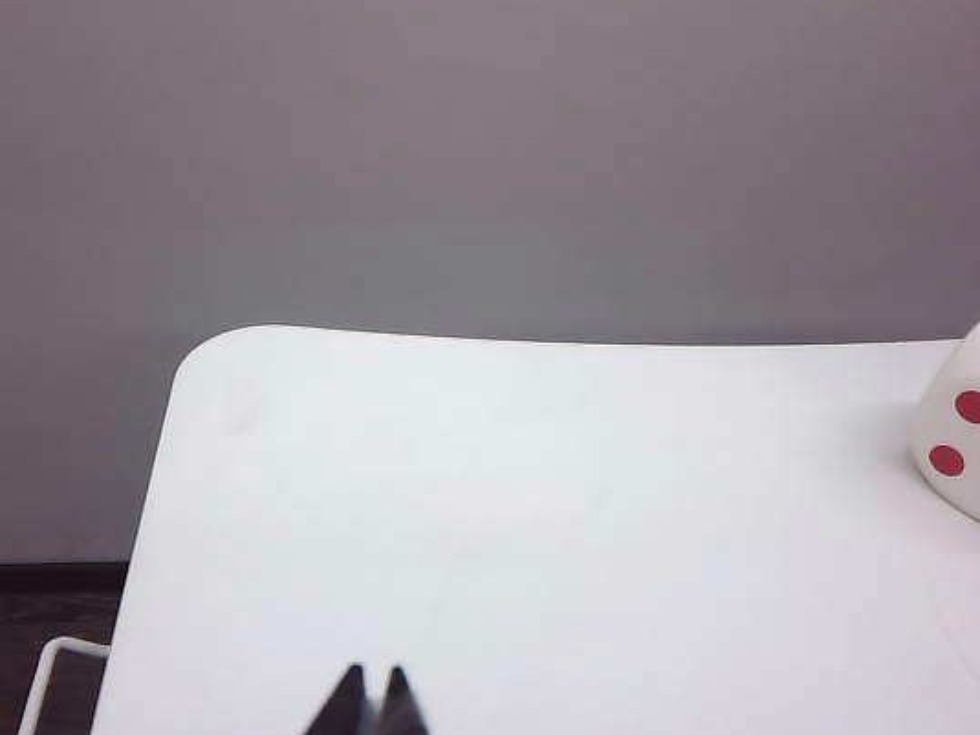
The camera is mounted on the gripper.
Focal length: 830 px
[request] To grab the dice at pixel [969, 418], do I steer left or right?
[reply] right
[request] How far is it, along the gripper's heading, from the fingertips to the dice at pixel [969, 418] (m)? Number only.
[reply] 0.265
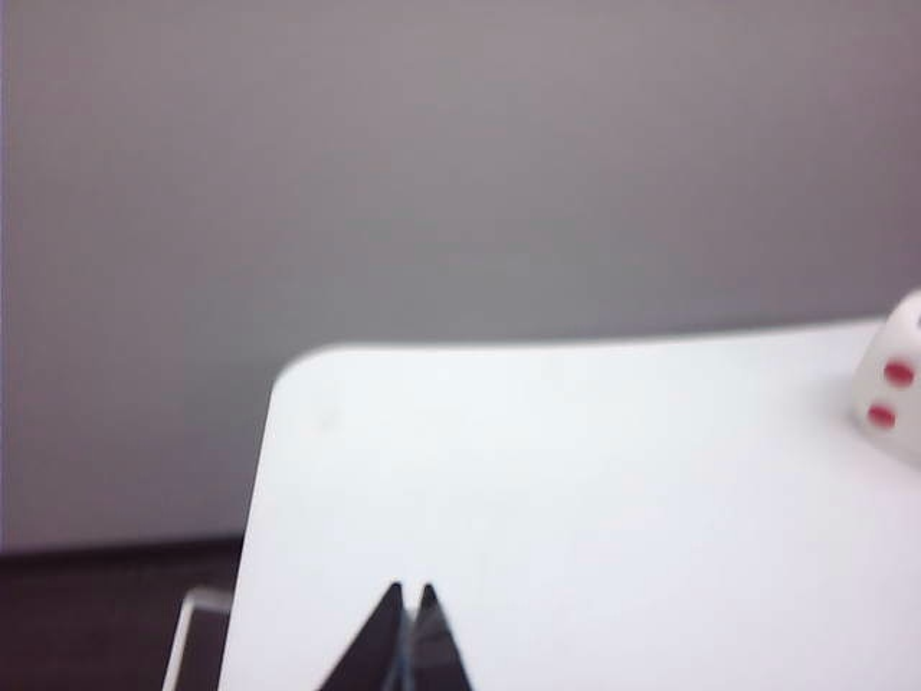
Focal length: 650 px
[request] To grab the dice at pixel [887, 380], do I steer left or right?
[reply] right
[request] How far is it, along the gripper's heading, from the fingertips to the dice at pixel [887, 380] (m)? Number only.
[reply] 0.268
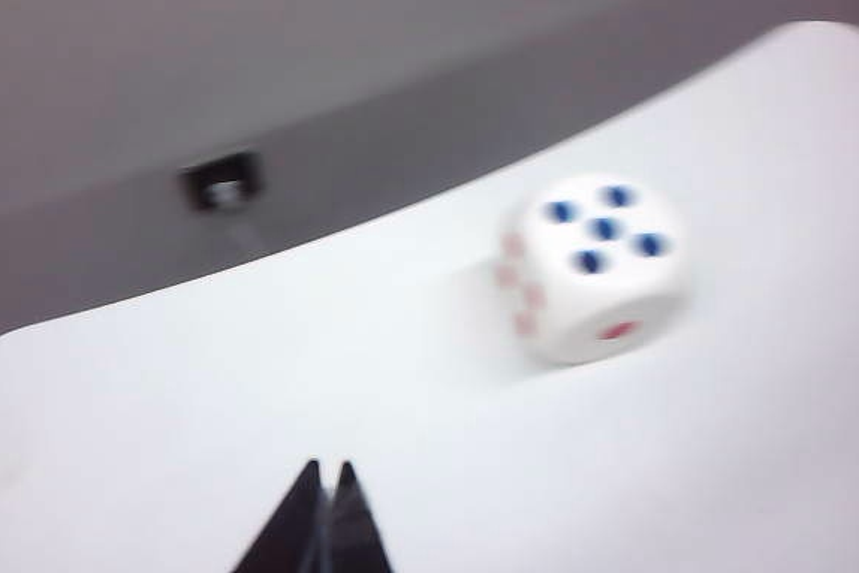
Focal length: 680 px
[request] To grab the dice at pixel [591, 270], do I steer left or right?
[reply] right
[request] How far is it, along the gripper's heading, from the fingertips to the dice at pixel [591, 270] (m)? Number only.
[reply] 0.238
